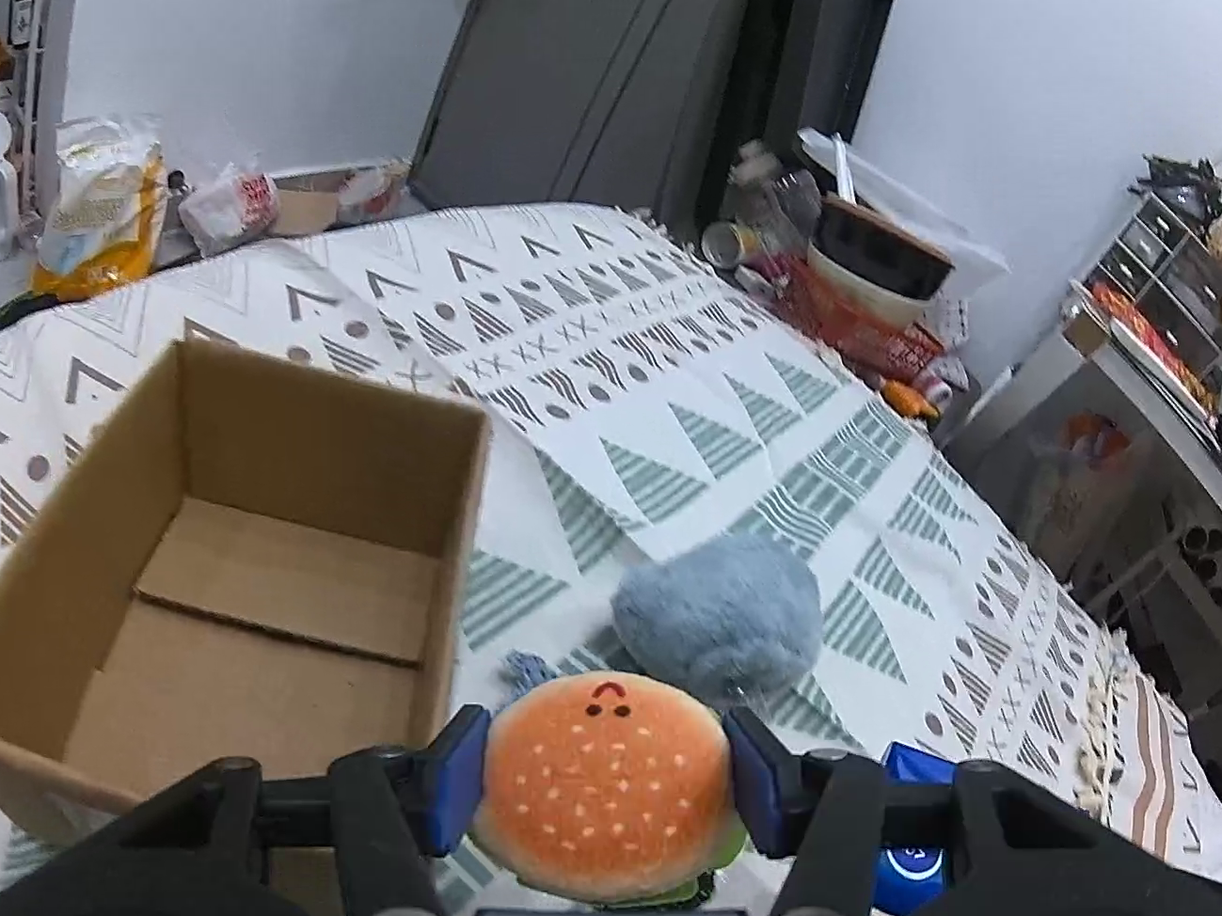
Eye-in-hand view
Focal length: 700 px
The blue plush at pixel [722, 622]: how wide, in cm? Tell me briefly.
About 9.4 cm, judging by the image.

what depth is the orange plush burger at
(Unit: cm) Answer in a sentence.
Its depth is about 11.6 cm.

